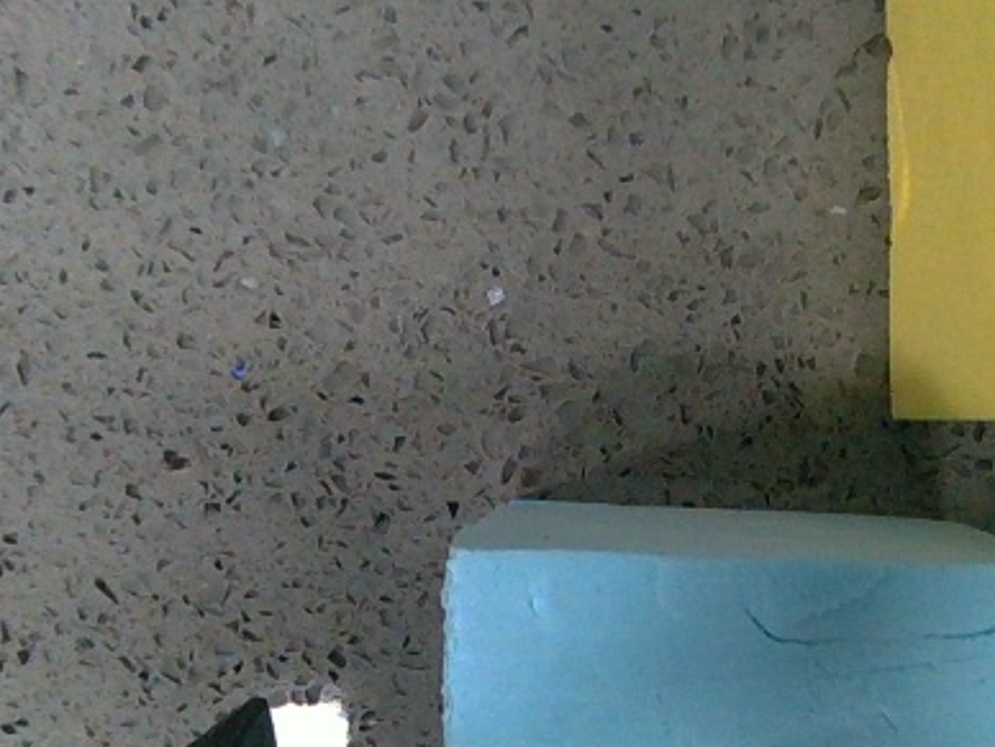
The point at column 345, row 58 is 0.0 centimeters above the counter.
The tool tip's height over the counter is 4.0 centimeters.
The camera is 13.9 centimeters above the counter.
